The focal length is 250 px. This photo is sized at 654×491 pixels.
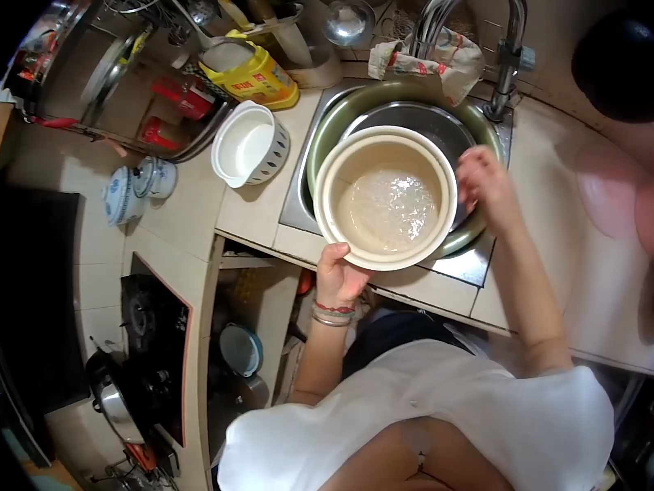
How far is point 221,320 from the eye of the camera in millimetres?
1323

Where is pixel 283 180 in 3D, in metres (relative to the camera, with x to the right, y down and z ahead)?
(-0.094, -0.141, 0.524)

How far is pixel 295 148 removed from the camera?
20.34 inches

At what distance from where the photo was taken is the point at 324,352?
0.362 metres

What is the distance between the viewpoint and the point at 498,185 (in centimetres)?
22.4

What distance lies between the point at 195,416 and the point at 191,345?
0.311 m

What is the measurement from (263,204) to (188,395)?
2.267 feet

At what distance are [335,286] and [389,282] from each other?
138 millimetres

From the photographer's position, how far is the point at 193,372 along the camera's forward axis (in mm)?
633

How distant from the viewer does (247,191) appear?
56.4cm

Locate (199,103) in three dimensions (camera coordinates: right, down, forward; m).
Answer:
(-0.374, -0.415, 0.576)

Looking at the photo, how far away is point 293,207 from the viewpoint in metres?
0.522

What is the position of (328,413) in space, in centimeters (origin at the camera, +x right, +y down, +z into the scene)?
(0.0, 17.2, 21.7)

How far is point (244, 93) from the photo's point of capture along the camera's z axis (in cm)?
46.6

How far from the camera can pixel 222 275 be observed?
124.9 centimetres
